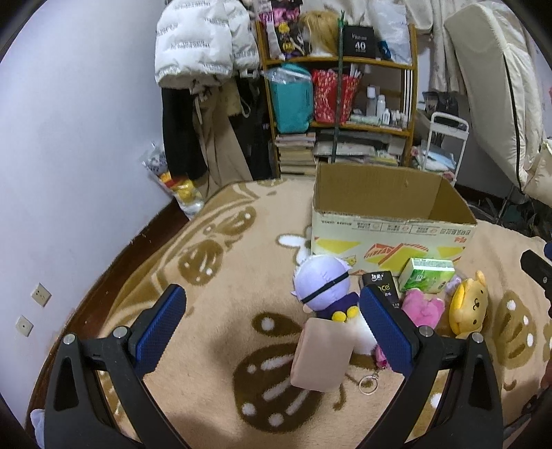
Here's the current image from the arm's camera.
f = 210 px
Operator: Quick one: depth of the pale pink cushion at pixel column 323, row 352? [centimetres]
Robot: About 17.5 cm.
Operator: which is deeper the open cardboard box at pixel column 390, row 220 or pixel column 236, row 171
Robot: Pixel column 236, row 171.
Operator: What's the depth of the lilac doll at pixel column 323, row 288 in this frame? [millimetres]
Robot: About 235 mm.
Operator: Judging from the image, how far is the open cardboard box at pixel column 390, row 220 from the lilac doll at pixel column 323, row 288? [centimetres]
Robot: About 11.1 cm.
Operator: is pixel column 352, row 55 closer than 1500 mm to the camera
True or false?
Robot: True.
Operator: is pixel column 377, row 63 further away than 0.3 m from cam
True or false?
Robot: True.
